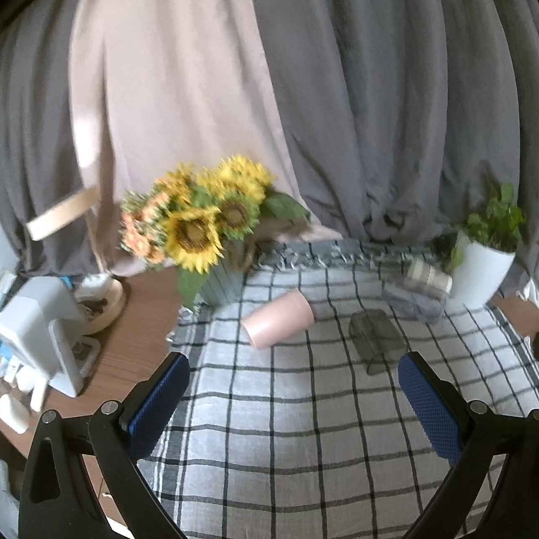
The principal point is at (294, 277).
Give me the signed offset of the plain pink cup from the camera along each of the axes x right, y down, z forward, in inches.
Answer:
(-0.3, 2.1, 15.5)
